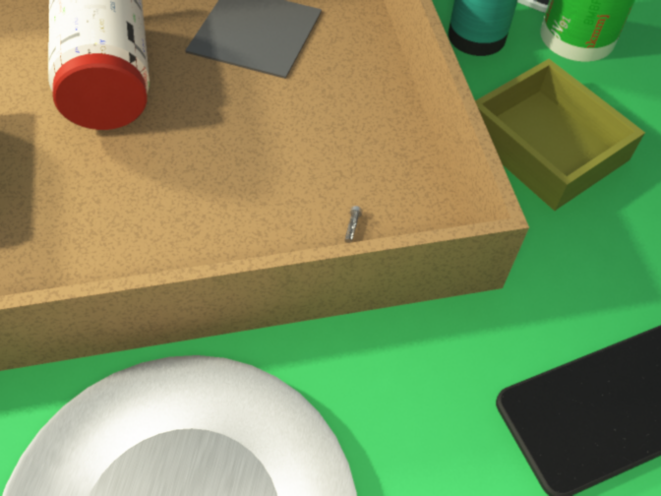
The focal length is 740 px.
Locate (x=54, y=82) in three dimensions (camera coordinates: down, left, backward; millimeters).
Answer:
(-124, 206, -547)

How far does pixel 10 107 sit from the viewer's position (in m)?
0.606

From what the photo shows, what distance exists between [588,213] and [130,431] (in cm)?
36.8

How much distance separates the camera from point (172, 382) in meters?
0.466

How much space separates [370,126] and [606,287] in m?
0.222

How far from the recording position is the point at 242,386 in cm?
46.5

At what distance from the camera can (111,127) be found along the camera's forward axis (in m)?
0.588

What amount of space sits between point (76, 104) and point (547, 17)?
0.412 m

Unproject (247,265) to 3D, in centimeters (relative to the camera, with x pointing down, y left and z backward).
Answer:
(1.0, 5.0, -44.3)

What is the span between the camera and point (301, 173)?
576 mm

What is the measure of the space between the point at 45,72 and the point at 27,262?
0.196 m

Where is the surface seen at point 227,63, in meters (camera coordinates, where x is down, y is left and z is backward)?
(-0.161, 0.090, -0.642)

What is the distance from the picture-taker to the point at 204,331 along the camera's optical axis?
1.610ft

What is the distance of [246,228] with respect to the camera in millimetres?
545

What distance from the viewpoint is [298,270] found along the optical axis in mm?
451

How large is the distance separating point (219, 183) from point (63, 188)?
0.119 meters

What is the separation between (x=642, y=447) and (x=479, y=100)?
11.07 inches

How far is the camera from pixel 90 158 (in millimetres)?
578
